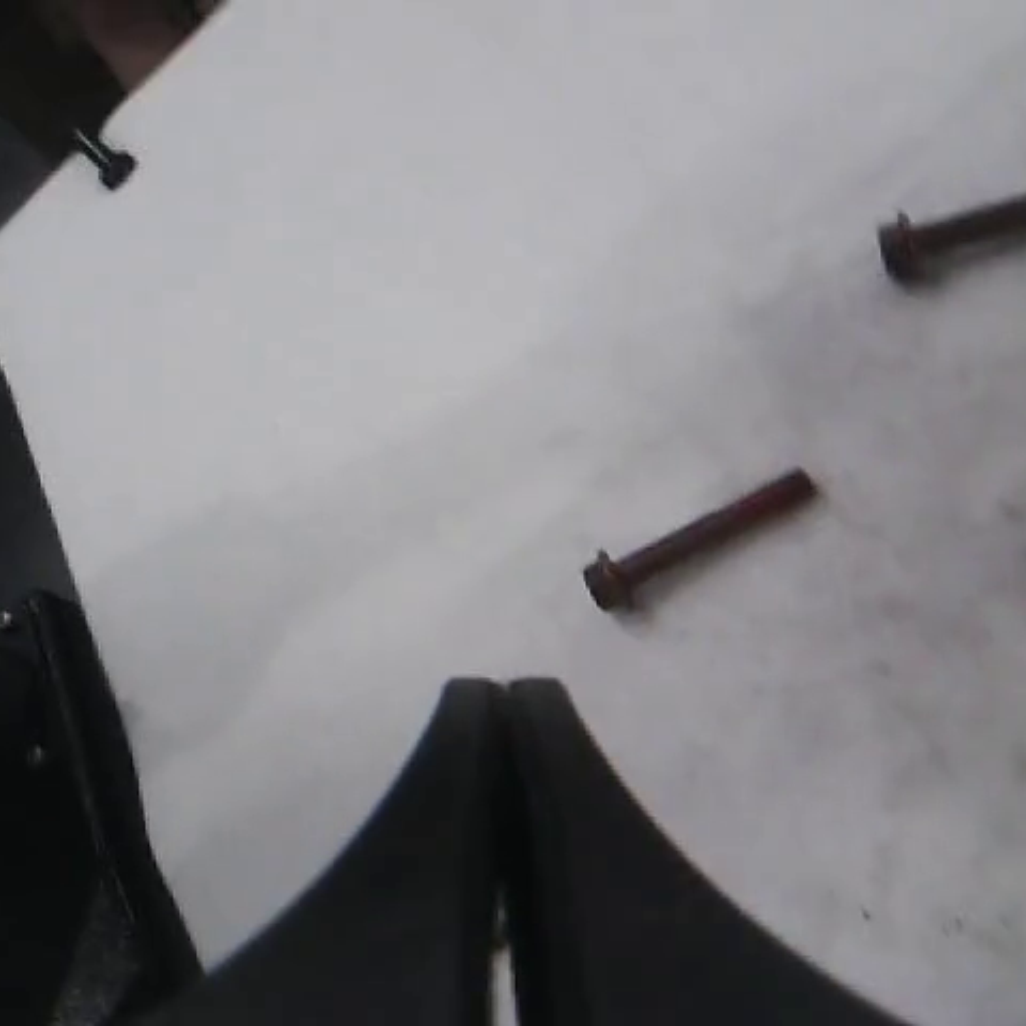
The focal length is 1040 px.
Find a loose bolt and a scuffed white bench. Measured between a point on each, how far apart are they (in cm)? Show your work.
Loose bolt: pixel (700, 537), depth ≈ 31.8 cm
Scuffed white bench: pixel (460, 259), depth ≈ 43.1 cm
Offset across the image ≈ 13.3 cm
Depth offset = 43.1 − 31.8 = 11.3 cm
Total distance = √(offset across the image² + depth offset²) = √(13.3² + 11.3²) = 17.5 cm
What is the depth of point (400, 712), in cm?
35.5
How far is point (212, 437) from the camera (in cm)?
46.1
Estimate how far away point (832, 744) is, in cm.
28.4
